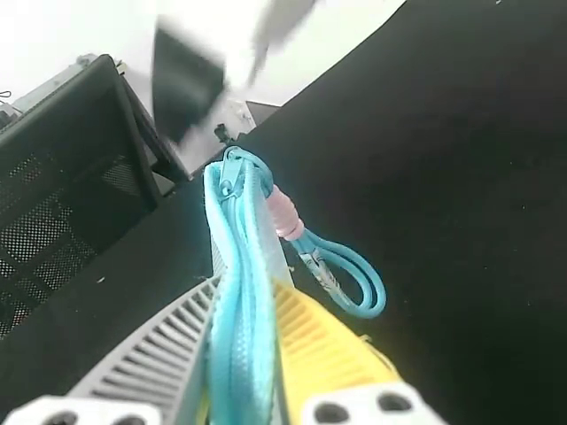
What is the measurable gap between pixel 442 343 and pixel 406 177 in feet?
0.529

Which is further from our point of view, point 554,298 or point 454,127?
point 454,127

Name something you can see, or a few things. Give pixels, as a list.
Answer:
- light-blue zip band (237, 293)
- black mesh panel (52, 187)

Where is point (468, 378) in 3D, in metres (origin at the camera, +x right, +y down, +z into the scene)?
(0.124, 0.110, 0.259)

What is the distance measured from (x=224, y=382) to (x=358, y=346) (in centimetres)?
3.2

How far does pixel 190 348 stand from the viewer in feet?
0.299

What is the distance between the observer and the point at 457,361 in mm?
267

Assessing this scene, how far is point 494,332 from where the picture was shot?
0.270 metres

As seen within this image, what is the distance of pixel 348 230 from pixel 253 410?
0.288 metres

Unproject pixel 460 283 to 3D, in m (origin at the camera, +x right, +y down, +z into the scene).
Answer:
(0.138, 0.057, 0.299)

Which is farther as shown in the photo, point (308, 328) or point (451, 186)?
point (451, 186)

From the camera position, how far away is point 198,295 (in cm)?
11.2

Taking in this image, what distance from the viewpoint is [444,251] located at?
320mm

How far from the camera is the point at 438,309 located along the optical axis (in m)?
0.293

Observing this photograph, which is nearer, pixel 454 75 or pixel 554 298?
pixel 554 298

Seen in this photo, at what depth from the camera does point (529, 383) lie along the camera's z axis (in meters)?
0.244

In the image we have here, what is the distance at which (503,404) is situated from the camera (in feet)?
0.797

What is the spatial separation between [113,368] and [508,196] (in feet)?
1.099
